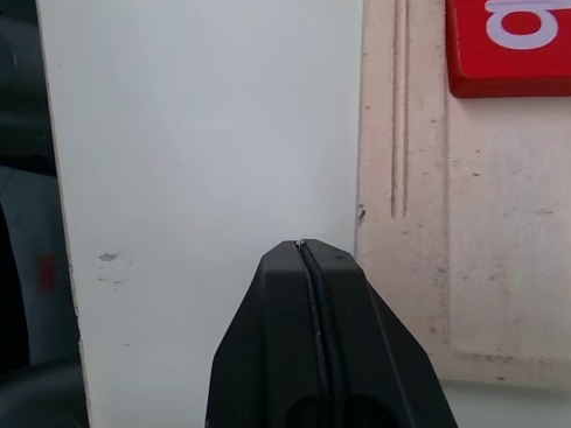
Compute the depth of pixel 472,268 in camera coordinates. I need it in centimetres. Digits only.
10.2
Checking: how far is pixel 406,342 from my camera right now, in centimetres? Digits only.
7.1
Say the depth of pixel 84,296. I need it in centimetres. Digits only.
11.5
